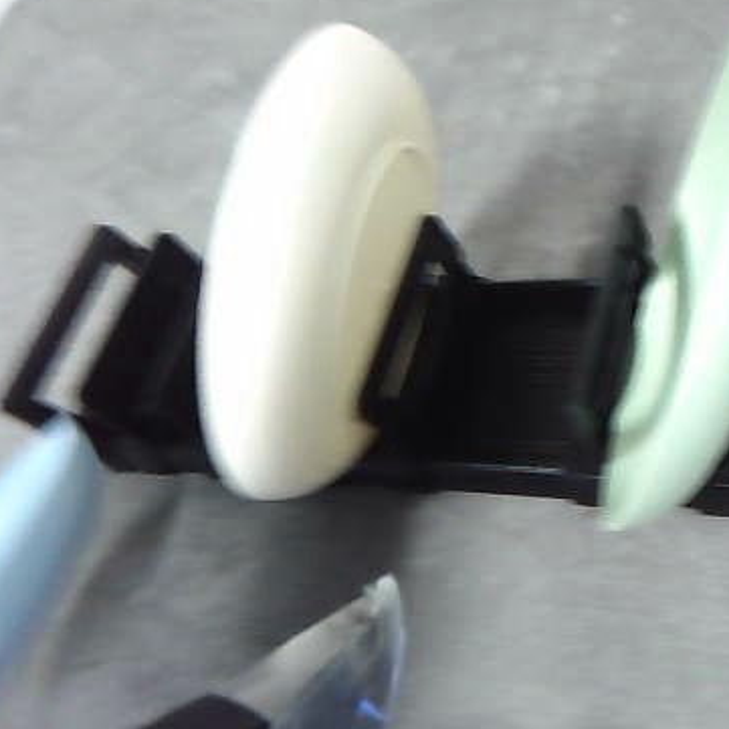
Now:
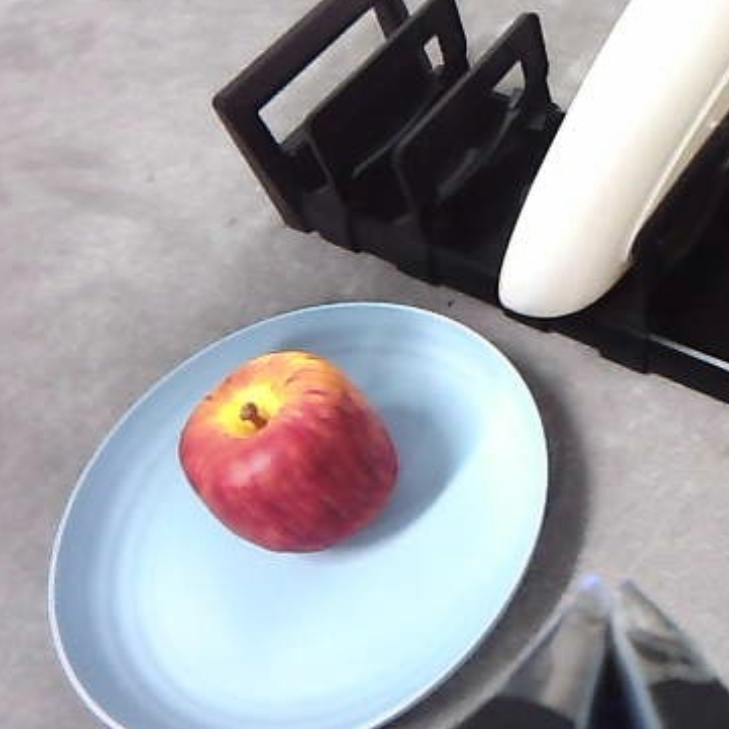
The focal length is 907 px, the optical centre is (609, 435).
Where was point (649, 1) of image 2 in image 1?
[216, 266]
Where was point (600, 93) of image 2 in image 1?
[214, 345]
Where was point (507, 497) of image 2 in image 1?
hidden
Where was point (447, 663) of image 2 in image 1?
out of view
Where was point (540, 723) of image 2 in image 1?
on the gripper
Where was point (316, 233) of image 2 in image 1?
[141, 468]
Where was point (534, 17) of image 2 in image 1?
hidden
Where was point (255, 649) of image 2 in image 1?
out of view
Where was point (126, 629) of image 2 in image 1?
out of view
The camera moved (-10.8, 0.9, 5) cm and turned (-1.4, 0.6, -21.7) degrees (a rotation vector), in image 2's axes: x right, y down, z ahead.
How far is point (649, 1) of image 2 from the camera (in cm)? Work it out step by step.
Match in image 1: (216, 266)
Lens distortion: small
Without the rotation = (216, 266) rotated by (1.4, -0.6, 21.7) degrees = (298, 106)
Parallax in x = 298 - 649 = -351 px
Pixels from centre = 298 - 609 = -311 px
Depth = (focal length * move right - pixels from centre * move ahead) / parallax = (907 * (-10.8) - (-311) * 5) / (-351) = (-9795.6 - (-1555)) / (-351) = -8240.6 / (-351) = 23.5 cm
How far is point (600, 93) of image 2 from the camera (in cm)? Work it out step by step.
Match in image 1: (214, 345)
Lens distortion: small
Without the rotation = (214, 345) rotated by (1.4, -0.6, 21.7) degrees = (267, 180)
Parallax in x = 267 - 600 = -333 px
Pixels from centre = 267 - 609 = -342 px
Depth = (focal length * move right - pixels from centre * move ahead) / parallax = (907 * (-10.8) - (-342) * 5) / (-333) = (-9795.6 - (-1710)) / (-333) = -8085.6 / (-333) = 24.3 cm
